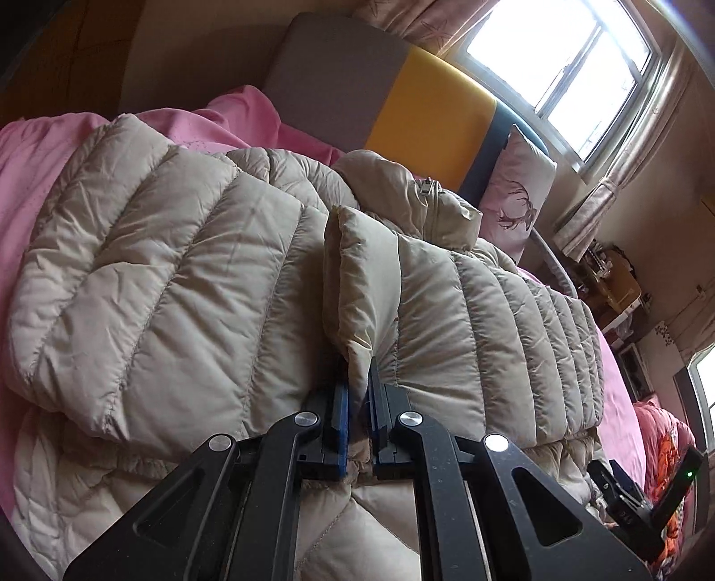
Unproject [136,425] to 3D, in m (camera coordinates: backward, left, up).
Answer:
(-0.059, 0.070, -0.040)

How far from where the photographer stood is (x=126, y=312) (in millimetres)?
71

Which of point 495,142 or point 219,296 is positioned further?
point 495,142

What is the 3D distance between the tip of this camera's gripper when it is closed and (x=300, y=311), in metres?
0.043

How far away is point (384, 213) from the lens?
0.232 metres

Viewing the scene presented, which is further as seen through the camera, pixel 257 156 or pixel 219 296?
pixel 257 156

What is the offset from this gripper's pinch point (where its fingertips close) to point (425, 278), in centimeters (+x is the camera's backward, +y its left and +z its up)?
(-1.2, -3.6, 4.6)

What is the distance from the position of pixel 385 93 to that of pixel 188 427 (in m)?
0.933

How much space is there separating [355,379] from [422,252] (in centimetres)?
9.0

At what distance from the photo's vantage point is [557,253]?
146.4cm

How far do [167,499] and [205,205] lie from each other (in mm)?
112

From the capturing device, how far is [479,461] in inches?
2.45

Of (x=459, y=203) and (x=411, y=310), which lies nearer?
(x=411, y=310)

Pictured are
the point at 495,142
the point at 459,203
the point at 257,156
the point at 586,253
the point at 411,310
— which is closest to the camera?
the point at 411,310

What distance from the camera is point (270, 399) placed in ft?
0.289

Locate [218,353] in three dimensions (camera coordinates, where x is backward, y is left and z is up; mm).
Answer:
(-85, 48, -18)

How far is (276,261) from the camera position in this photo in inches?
4.59

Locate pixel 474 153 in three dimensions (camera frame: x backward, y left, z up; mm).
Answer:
(-810, -412, 517)

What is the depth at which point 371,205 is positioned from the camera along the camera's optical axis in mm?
233

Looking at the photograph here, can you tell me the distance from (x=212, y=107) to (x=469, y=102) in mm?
799

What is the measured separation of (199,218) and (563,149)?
5.755 ft

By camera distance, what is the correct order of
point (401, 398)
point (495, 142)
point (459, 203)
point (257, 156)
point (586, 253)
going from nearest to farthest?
point (401, 398)
point (257, 156)
point (459, 203)
point (495, 142)
point (586, 253)

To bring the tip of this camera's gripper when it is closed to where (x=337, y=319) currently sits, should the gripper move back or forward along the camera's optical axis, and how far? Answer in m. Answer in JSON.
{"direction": "back", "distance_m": 0.024}

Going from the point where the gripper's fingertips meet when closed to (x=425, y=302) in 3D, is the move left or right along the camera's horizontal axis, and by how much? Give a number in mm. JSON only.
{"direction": "right", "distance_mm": 34}

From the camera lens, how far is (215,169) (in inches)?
4.58

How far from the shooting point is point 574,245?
1.223 m
